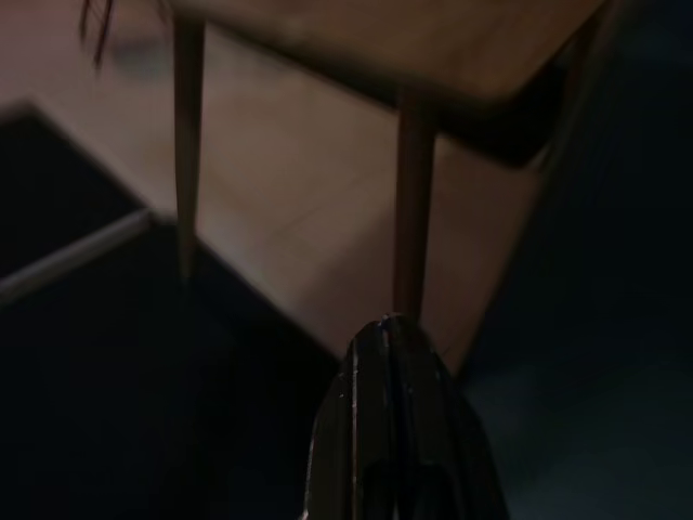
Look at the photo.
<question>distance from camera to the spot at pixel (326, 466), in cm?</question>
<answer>The depth is 7.1 centimetres.</answer>
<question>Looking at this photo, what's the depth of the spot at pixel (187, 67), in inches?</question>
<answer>24.8 inches from the camera.</answer>
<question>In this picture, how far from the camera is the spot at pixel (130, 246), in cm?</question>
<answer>Somewhere near 94.5 centimetres.</answer>
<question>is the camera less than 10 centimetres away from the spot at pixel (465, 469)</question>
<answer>Yes</answer>
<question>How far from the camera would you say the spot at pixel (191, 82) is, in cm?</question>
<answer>64.5 centimetres.</answer>
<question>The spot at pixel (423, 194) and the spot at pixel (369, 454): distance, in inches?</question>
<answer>They're about 16.7 inches apart.</answer>
